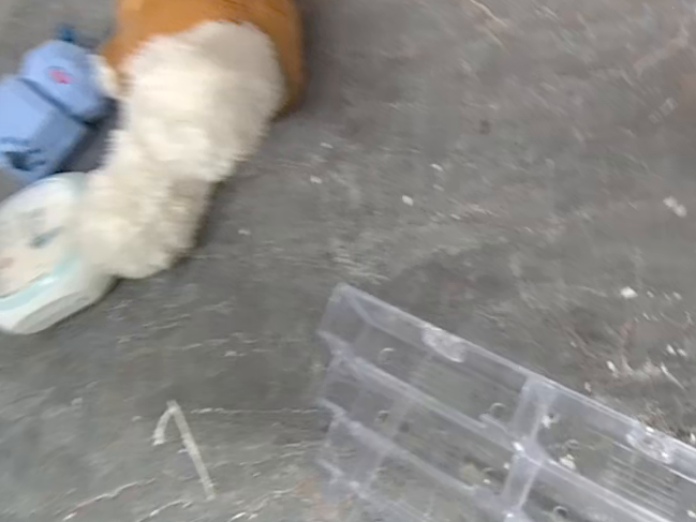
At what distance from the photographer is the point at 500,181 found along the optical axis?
42.6 centimetres

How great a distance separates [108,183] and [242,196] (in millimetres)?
79

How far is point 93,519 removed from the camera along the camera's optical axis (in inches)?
19.13

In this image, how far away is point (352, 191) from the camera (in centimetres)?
48.0

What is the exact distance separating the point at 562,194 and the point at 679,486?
0.166 metres

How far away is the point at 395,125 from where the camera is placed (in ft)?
1.583

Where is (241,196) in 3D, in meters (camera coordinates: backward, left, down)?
(-0.527, 0.065, -0.040)

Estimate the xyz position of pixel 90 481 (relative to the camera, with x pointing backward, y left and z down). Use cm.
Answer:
(-49.8, 14.8, 12.7)

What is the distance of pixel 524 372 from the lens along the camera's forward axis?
36.7cm

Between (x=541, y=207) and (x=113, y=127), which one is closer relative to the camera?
(x=541, y=207)

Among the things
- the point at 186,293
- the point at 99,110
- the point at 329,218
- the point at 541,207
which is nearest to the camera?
the point at 541,207

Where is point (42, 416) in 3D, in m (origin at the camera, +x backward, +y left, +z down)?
(-0.540, 0.189, 0.096)

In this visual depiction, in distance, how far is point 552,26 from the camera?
1.473 ft

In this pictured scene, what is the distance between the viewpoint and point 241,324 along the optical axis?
0.485m

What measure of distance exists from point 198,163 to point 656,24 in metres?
0.273

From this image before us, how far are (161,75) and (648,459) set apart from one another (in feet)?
0.980

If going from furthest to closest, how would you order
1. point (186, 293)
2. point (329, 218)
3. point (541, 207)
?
point (186, 293)
point (329, 218)
point (541, 207)

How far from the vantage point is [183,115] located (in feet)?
1.298

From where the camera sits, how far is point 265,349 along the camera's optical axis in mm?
468

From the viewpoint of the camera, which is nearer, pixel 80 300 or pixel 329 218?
pixel 329 218

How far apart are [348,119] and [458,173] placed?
9.7 centimetres

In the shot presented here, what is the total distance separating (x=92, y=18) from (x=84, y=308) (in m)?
0.270

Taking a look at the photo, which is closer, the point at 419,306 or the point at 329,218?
the point at 419,306
